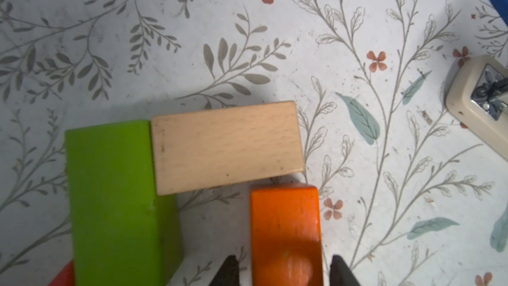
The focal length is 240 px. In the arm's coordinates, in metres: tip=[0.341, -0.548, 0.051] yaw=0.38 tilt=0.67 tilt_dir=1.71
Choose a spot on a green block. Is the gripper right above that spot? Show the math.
Green block: at (126, 234)
Where the gripper would land: (282, 267)
Error right in the image: about -0.059 m
Error up in the image: about 0.015 m
Image right, in the arm's axes = (cos(yaw), sin(yaw)) = (cos(0.38), sin(0.38)) = (0.929, 0.371)
Image up, in the arm's axes = (-sin(yaw), cos(yaw)) = (-0.371, 0.929)
Move = error right * image right + error up * image up = -0.059 * (0.929, 0.371) + 0.015 * (-0.371, 0.929) = (-0.060, -0.008) m
Target = tip + move = (0.341, -0.548) + (-0.060, -0.008) = (0.281, -0.556) m
Length of the move = sqrt((-0.060)^2 + (-0.008)^2) = 0.061 m
Lined up (within 0.02 m)? 0.061 >= 0.02, so no
